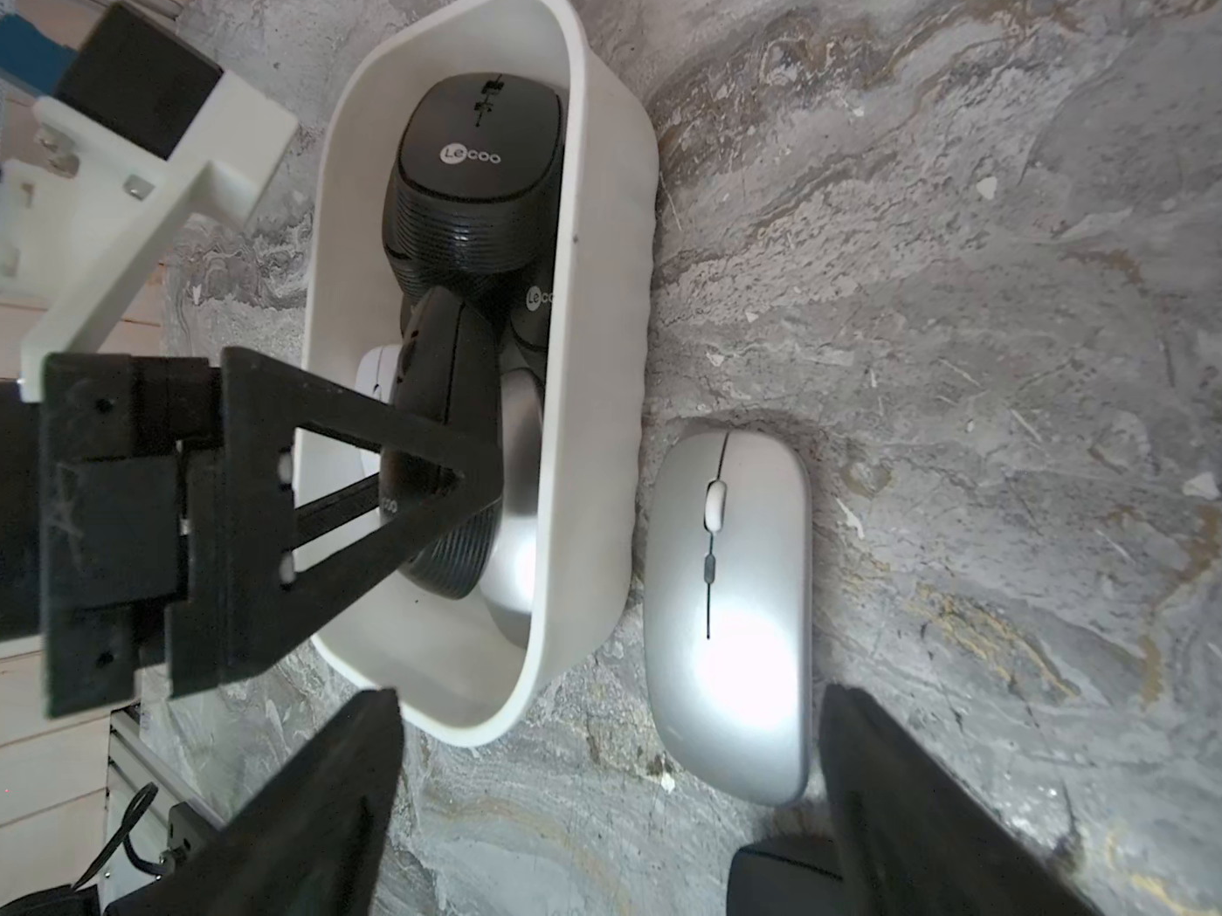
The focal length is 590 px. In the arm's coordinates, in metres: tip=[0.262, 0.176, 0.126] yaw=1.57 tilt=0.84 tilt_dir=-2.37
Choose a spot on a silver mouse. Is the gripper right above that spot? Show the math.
Silver mouse: pixel (727, 572)
Spot straight below the gripper: (842, 590)
Error right in the picture ≈ -0.028 m
Error up in the picture ≈ 0.005 m
Picture right, in the arm's axes = (cos(yaw), sin(yaw)) = (cos(1.57), sin(1.57)) = (0.001, 1.000)
Picture up, in the arm's axes = (-sin(yaw), cos(yaw)) = (-1.000, 0.001)
Move = error right · picture right + error up · picture up = -0.028 · (0.001, 1.000) + 0.005 · (-1.000, 0.001) = (-0.005, -0.028) m
Goal = tip + move = (0.262, 0.176) + (-0.005, -0.028) = (0.257, 0.148) m
Length of the move = √((-0.005)² + (-0.028)²) = 0.028 m
Lined up (within 0.02 m)? 0.028 ≥ 0.02, so no
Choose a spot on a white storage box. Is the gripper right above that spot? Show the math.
White storage box: pixel (487, 670)
Spot straight below the gripper: (842, 590)
Error right in the picture ≈ -0.127 m
Error up in the picture ≈ -0.041 m
Picture right, in the arm's axes = (cos(yaw), sin(yaw)) = (cos(1.57), sin(1.57)) = (0.001, 1.000)
Picture up, in the arm's axes = (-sin(yaw), cos(yaw)) = (-1.000, 0.001)
Move = error right · picture right + error up · picture up = -0.127 · (0.001, 1.000) + (-0.041) · (-1.000, 0.001) = (0.041, -0.127) m
Goal = tip + move = (0.262, 0.176) + (0.041, -0.127) = (0.303, 0.049) m
Length of the move = √(0.041² + (-0.127)²) = 0.133 m
Lined up (within 0.02 m)? 0.133 ≥ 0.02, so no
